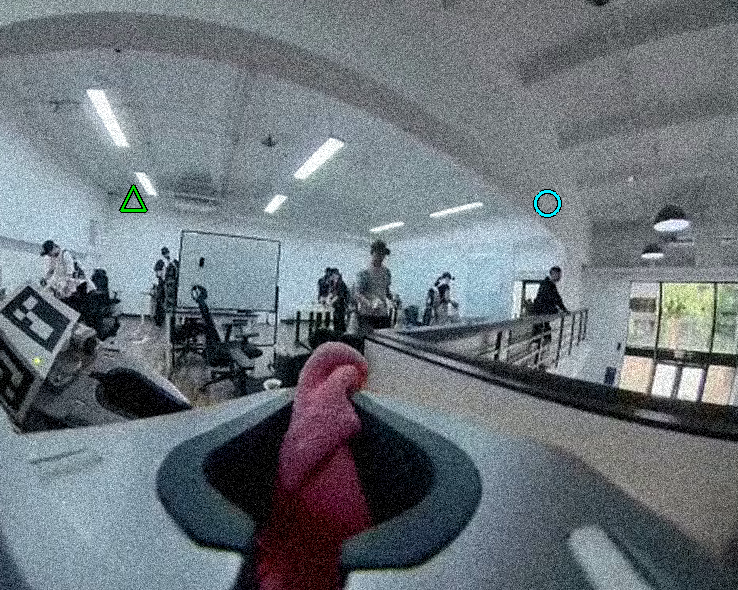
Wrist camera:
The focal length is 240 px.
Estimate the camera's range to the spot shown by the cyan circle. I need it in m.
2.48 m
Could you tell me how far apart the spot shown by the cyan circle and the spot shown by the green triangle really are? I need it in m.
7.51 m
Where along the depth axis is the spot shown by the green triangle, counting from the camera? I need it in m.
3.52 m
